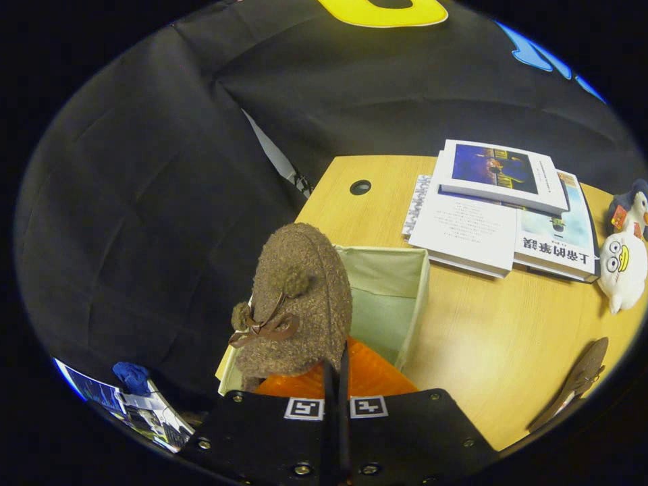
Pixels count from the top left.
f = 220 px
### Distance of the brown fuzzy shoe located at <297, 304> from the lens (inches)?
Its depth is about 4.7 inches.

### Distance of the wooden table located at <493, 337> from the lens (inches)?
Its depth is about 9.5 inches.

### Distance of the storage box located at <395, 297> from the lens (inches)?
Its depth is about 13.5 inches.

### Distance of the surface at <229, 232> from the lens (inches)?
Its depth is about 31.9 inches.

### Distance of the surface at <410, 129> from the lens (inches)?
Its depth is about 20.0 inches.

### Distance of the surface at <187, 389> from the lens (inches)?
Its depth is about 24.6 inches.

